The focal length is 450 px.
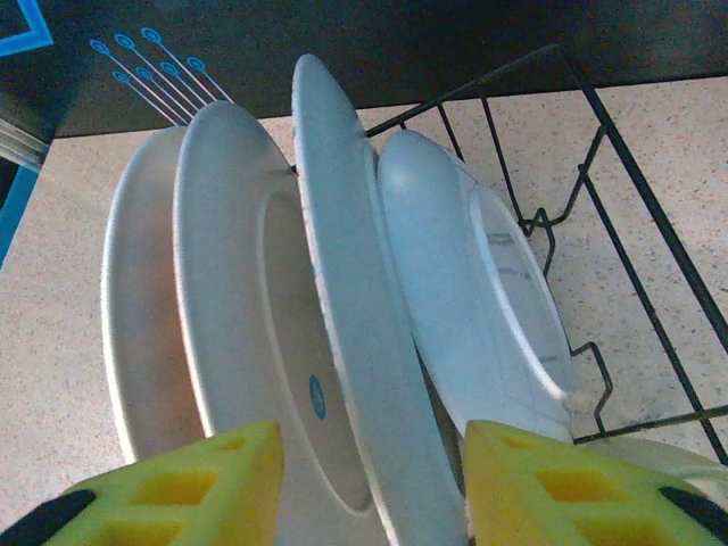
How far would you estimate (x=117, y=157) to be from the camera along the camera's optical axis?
1.902 feet

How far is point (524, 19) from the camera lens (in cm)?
30.9

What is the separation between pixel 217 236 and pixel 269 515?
83 mm

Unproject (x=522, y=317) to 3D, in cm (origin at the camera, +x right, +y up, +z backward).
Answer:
(5.4, -1.4, -15.3)

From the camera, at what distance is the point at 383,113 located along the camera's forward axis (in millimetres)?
429

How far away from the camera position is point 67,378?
49.3cm

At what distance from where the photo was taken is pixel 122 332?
0.12 m

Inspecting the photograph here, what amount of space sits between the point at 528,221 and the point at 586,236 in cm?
4.2

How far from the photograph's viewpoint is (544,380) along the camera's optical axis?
151mm

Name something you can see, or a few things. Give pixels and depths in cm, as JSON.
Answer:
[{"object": "white-backed plate", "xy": [353, 342], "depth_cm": 11.0}]

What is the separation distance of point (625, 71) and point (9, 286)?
0.74 metres

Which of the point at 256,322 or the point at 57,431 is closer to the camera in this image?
the point at 256,322

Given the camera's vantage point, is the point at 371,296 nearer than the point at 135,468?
No

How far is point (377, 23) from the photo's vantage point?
1.110ft

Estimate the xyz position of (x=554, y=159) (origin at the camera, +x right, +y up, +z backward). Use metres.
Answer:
(0.149, 0.093, -0.349)

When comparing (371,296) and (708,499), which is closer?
(708,499)

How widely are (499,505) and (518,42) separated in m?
0.35

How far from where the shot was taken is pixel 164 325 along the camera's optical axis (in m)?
0.14
